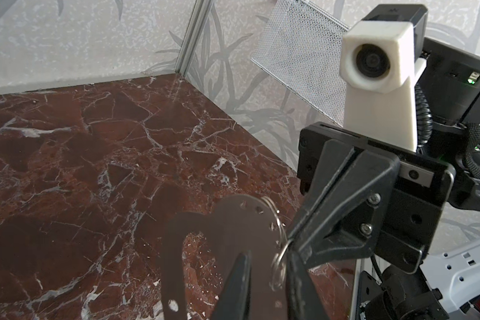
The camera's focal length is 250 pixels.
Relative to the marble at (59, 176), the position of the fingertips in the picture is lower.
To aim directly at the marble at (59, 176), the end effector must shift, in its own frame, down.
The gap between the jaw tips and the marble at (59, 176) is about 42.7 cm.
